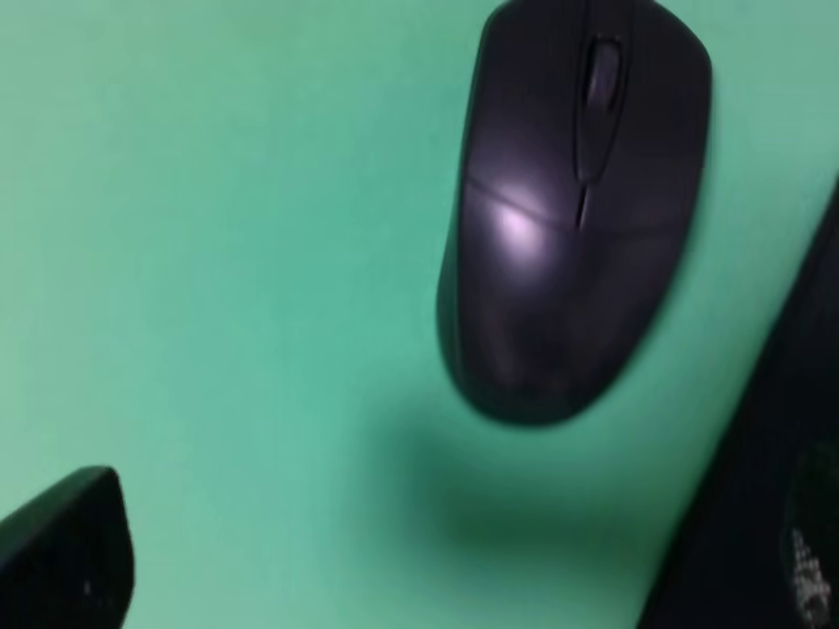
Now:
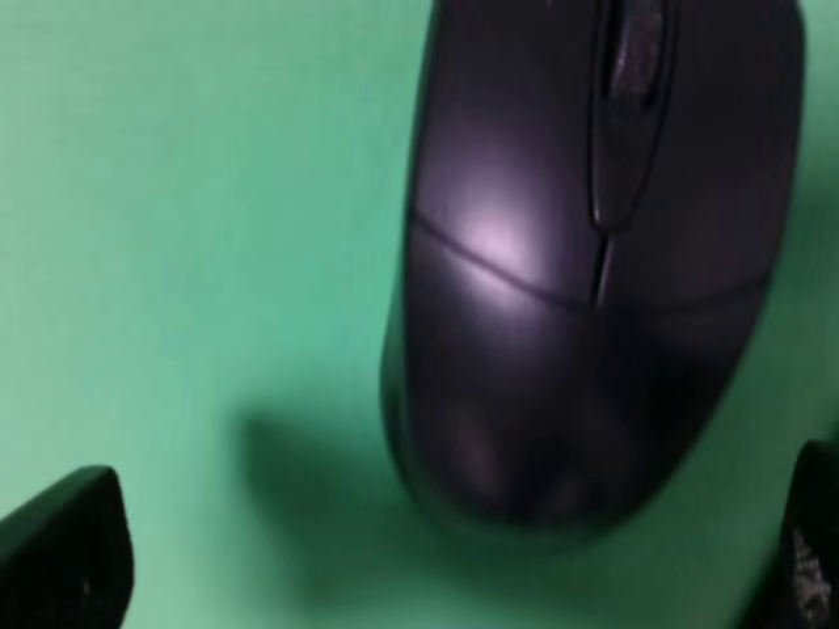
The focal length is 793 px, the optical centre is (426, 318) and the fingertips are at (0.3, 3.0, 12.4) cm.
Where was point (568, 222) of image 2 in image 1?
[561, 178]
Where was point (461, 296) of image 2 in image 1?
[495, 226]
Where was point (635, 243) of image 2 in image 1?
[603, 191]
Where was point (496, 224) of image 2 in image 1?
[517, 179]
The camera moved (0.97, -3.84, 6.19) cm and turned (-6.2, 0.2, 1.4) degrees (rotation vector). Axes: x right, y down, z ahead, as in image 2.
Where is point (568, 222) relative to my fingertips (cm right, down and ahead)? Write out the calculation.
Same point in image 1: (561, 178)
Lens distortion: small
Without the rotation = (561, 178) rotated by (6.2, -0.2, -1.4) degrees = (557, 84)
Disparity in y = 84 - 222 = -138 px
Pixels from centre = 84 - 318 = -234 px
Depth = (focal length · move down - pixels from centre · move ahead) / disparity = (793 · (-3.84) - (-234) · 6.19) / (-138) = (-3045.12 - (-1448.46)) / (-138) = -1596.66 / (-138) = 11.6 cm
Right of the camera = (x - centre x) · depth / focal length = (568 - 426) · 11.6 / 793 = 2.1 cm
Down from the camera = (y - centre y) · depth / focal length = (222 - 318) · 11.6 / 793 = -1.4 cm
Offset = (right, down, depth) - fingertips = (2.1, -1.4, 11.6) - (0.3, 3.0, 12.4) = (1.8, -4.4, -0.8) cm
Between the fingers? no
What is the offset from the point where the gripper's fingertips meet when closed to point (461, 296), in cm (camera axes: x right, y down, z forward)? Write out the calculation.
Same point in image 1: (495, 226)
Lens distortion: small
Without the rotation = (495, 226) rotated by (6.2, -0.2, -1.4) degrees = (490, 136)
Disparity in y = 136 - 296 = -160 px
Pixels from centre = 136 - 318 = -182 px
Depth = (focal length · move down - pixels from centre · move ahead) / disparity = (793 · (-3.84) - (-182) · 6.19) / (-160) = (-3045.12 - (-1126.58)) / (-160) = -1918.54 / (-160) = 12.0 cm
Right of the camera = (x - centre x) · depth / focal length = (461 - 426) · 12.0 / 793 = 0.5 cm
Down from the camera = (y - centre y) · depth / focal length = (296 - 318) · 12.0 / 793 = -0.3 cm
Offset = (right, down, depth) - fingertips = (0.5, -0.3, 12.0) - (0.3, 3.0, 12.4) = (0.2, -3.3, -0.4) cm
Between the fingers? no
